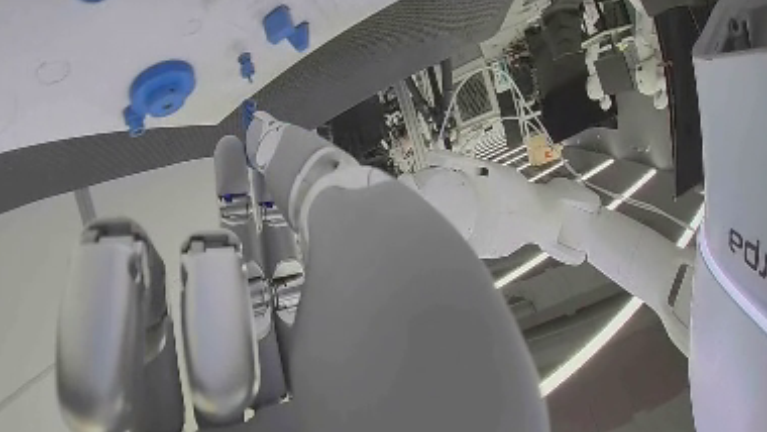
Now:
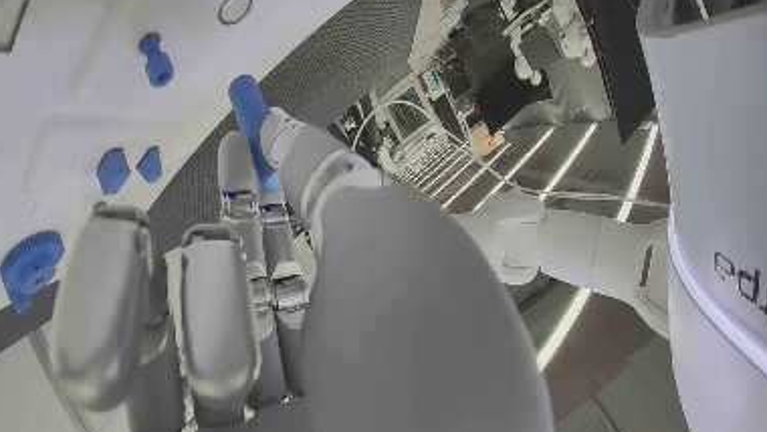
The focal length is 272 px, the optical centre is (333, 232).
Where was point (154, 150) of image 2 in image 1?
[305, 25]
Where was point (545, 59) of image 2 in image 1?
[618, 86]
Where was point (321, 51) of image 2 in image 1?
out of view
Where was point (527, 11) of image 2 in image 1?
[608, 31]
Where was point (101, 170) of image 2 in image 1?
[269, 20]
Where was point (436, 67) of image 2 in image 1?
[507, 60]
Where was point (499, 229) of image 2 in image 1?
[560, 206]
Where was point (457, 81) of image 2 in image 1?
[523, 81]
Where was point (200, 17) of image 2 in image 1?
out of view
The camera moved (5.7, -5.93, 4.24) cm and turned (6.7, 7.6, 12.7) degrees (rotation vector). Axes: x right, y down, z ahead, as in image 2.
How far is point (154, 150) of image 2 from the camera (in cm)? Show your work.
Match in image 1: (305, 25)
Lens distortion: too large to triangulate
Depth: about 18.1 cm
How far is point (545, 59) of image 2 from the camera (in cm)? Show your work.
Match in image 1: (618, 86)
Lens distortion: too large to triangulate
Depth: about 160.6 cm
